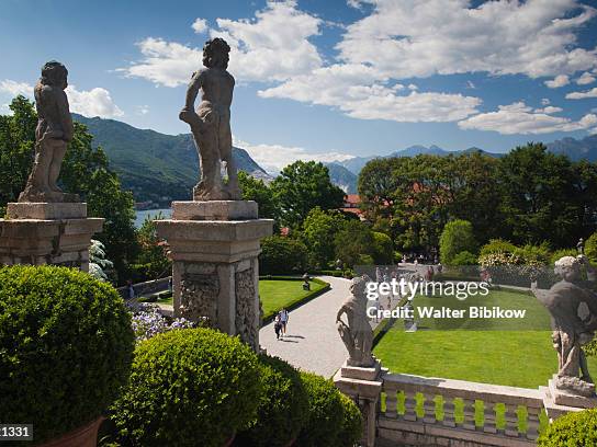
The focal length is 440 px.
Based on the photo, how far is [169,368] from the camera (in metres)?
3.71

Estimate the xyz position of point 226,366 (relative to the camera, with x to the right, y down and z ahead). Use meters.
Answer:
(-0.63, 1.25, 3.82)

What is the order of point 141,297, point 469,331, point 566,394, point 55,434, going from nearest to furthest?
point 55,434 < point 566,394 < point 469,331 < point 141,297

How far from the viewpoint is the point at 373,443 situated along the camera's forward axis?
7591 millimetres

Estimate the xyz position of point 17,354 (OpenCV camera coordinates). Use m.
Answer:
(-1.67, 0.78, 2.56)

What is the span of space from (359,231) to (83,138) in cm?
2090

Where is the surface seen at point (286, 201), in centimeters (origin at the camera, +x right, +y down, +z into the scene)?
(-137, -266, 5161)

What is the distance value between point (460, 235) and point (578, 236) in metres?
13.1

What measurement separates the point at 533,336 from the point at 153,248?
79.3 ft

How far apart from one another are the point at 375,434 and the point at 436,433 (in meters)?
1.03

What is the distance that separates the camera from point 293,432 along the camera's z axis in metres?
4.64

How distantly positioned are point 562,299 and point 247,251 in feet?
15.9

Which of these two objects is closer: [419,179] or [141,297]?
[141,297]

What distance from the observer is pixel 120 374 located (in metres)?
3.00

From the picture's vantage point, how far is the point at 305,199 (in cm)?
5045

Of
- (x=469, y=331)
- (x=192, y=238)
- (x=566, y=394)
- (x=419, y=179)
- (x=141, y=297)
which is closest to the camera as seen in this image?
(x=192, y=238)

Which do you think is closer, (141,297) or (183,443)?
(183,443)

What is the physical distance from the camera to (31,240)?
5687mm

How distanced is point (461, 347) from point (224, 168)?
1450 centimetres

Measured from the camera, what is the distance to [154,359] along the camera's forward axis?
379 centimetres

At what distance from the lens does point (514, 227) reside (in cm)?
4123

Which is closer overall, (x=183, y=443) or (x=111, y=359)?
(x=111, y=359)

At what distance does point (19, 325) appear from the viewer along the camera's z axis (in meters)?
2.64
